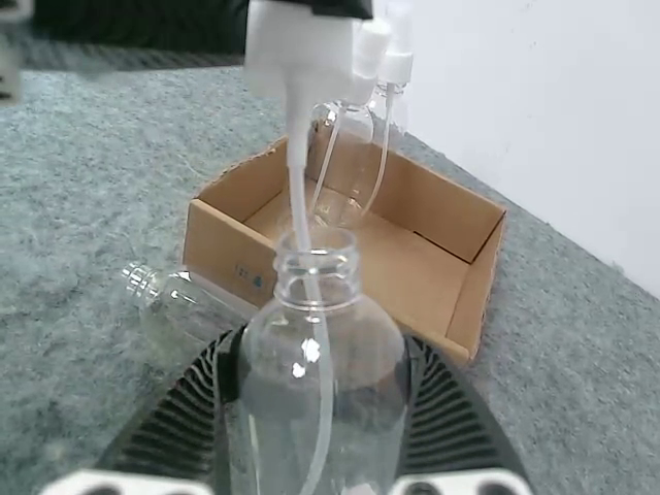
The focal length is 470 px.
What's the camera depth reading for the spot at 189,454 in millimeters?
88 millimetres.
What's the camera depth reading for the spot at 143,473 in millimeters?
78 millimetres.
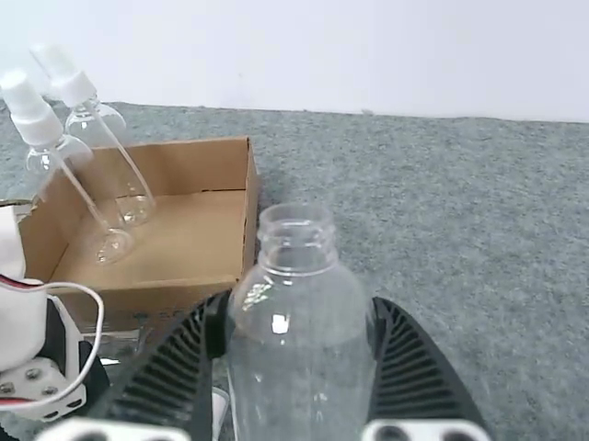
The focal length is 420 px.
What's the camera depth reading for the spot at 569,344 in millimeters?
221 millimetres.
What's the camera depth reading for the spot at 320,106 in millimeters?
393 millimetres.
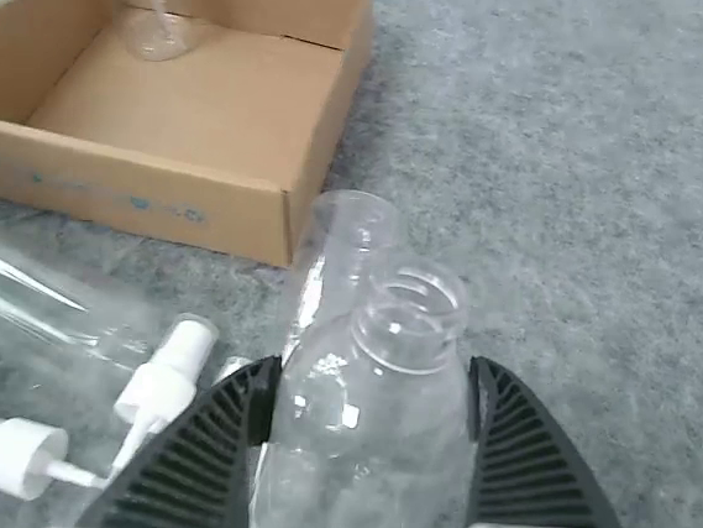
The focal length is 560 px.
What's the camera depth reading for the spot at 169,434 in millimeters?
97 millimetres.
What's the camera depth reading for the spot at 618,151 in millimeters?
280 millimetres.
